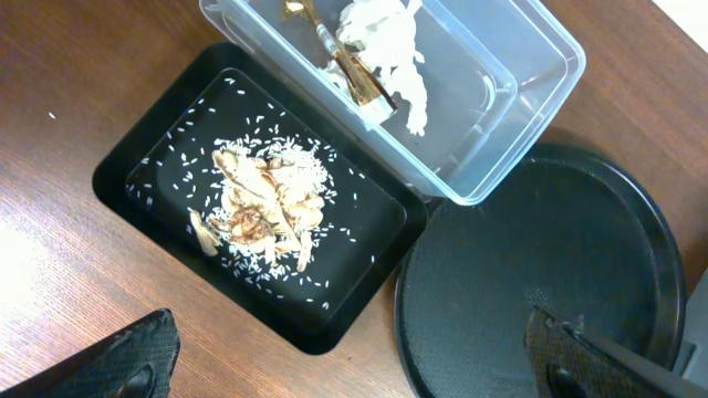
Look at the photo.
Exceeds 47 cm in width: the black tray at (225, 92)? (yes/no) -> No.
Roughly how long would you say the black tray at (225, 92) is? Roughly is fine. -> Roughly 28 cm.
